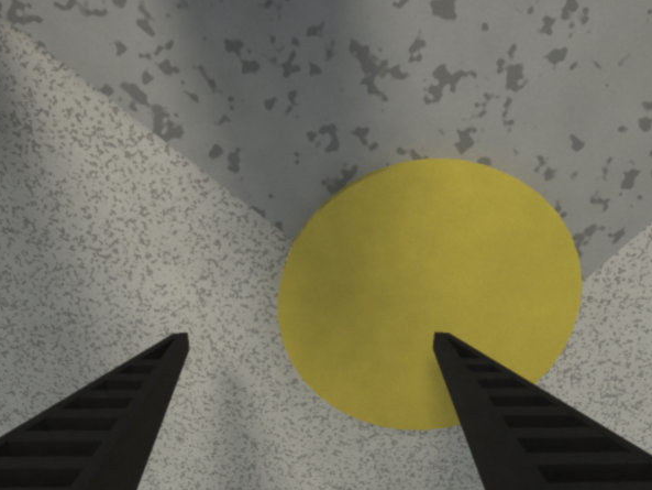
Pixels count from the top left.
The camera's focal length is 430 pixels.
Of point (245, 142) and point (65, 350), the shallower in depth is point (245, 142).
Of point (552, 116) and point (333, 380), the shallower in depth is point (552, 116).
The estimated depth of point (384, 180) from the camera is 112 millimeters.
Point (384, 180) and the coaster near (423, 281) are 32 millimeters apart.
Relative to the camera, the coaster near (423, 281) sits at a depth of 122 millimeters.
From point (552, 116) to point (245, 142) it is 79 millimeters.
